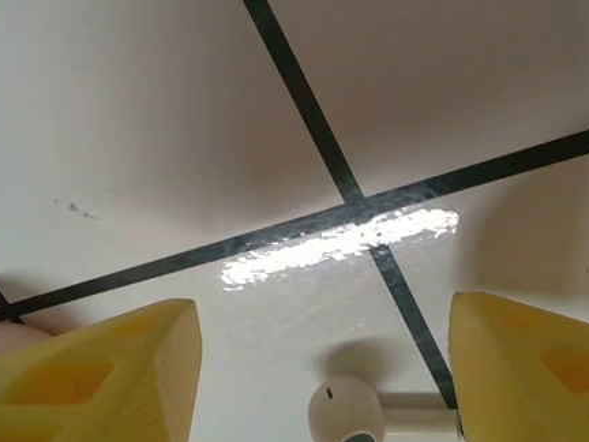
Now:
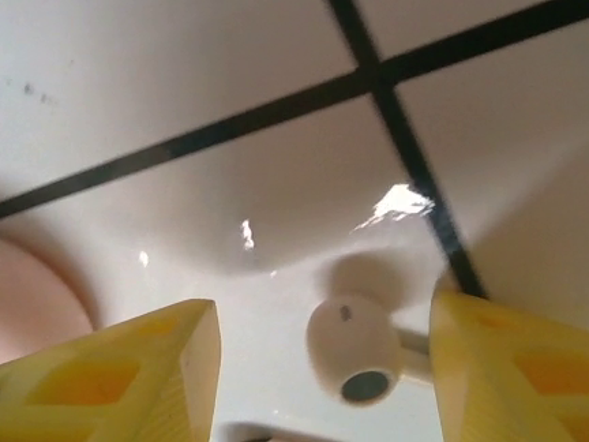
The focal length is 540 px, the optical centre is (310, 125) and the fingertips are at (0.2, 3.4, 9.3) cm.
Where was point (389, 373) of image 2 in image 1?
[373, 435]
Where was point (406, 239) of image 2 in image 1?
[386, 329]
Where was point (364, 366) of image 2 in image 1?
[353, 430]
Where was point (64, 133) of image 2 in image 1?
[101, 243]
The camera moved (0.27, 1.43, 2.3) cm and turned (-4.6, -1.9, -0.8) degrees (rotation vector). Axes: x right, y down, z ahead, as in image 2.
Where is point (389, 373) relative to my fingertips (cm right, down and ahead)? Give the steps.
Match in image 1: (373, 435)
Lens distortion: too large to triangulate
Depth by eye ~ 8.8 cm
Right of the camera = (x - centre x) * depth / focal length = (389 - 310) * 8.8 / 540 = 1.3 cm
Down from the camera = (y - centre y) * depth / focal length = (373 - 125) * 8.8 / 540 = 4.0 cm
Offset = (right, down, depth) - fingertips = (1.3, 4.0, 8.8) - (0.2, 3.4, 9.3) = (1.1, 0.6, -0.5) cm
Would closing now pinch that exact spot? yes
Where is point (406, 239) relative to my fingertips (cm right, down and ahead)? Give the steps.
Match in image 1: (386, 329)
Lens distortion: small
With the camera's turn undone = (386, 329) rotated by (4.6, 1.9, 0.8) degrees = (400, 283)
Disparity in y = 283 - 239 = 44 px
Pixels from centre = 283 - 125 = 158 px
Depth = (focal length * move down - pixels from centre * move ahead) / disparity = (540 * 1.43 - 158 * 2.3) / 44 = (772.2 - 363.4) / 44 = 408.8 / 44 = 9.3 cm
Right of the camera = (x - centre x) * depth / focal length = (406 - 310) * 9.3 / 540 = 1.7 cm
Down from the camera = (y - centre y) * depth / focal length = (239 - 125) * 9.3 / 540 = 2.0 cm
Offset = (right, down, depth) - fingertips = (1.7, 2.0, 9.3) - (0.2, 3.4, 9.3) = (1.5, -1.4, 0.0) cm
Would closing now pinch that exact spot? maybe
